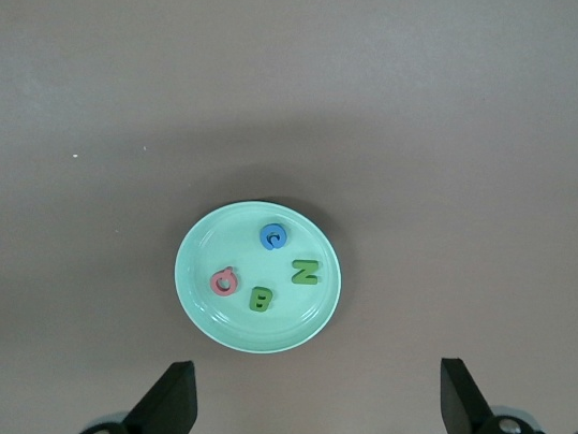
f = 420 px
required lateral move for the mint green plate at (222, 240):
Left
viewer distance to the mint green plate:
0.503 meters
